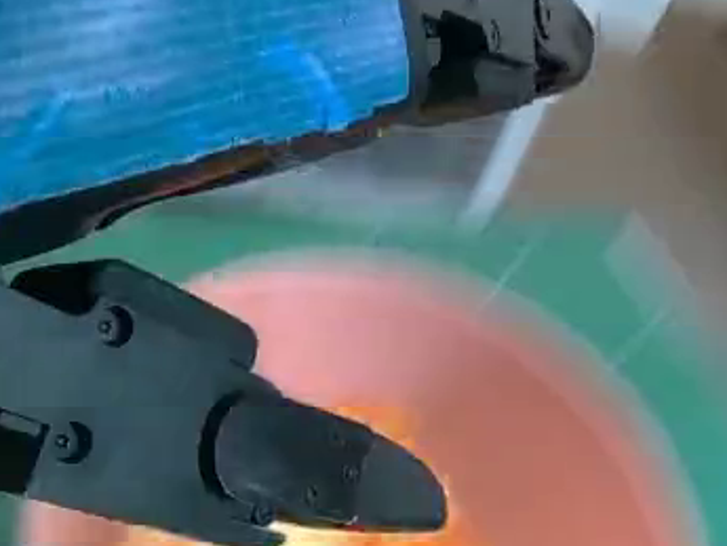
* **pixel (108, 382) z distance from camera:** 8.8 cm.
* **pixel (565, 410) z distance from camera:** 30.1 cm.
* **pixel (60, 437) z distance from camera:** 8.4 cm.
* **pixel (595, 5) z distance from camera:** 100.2 cm.
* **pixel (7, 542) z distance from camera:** 30.0 cm.
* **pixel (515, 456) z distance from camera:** 31.4 cm.
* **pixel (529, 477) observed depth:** 31.0 cm.
